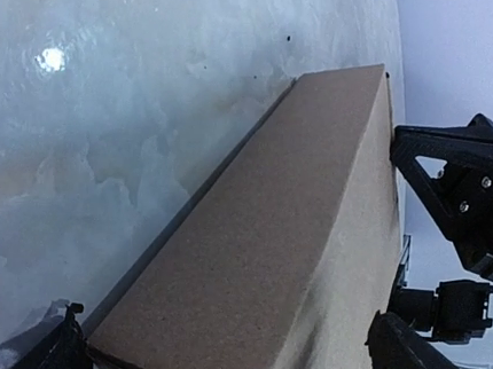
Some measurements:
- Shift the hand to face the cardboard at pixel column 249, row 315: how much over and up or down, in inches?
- Right 0.2 inches / up 0.3 inches
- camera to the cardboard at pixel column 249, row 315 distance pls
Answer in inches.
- 3.6 inches
